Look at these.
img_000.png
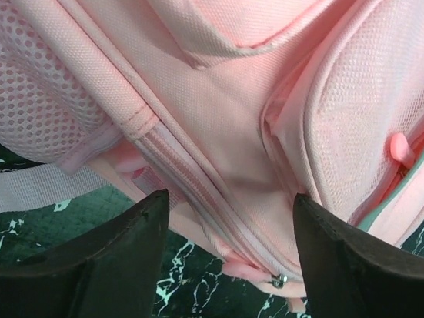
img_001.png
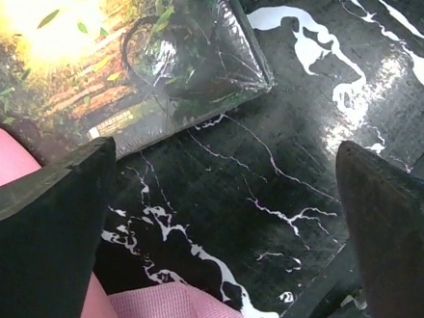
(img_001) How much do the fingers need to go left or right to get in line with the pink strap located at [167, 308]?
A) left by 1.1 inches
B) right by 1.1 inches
A
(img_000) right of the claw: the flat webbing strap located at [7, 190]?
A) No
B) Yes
A
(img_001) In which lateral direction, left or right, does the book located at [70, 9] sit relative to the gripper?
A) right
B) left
B
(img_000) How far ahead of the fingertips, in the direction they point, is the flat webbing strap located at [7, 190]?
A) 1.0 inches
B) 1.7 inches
A
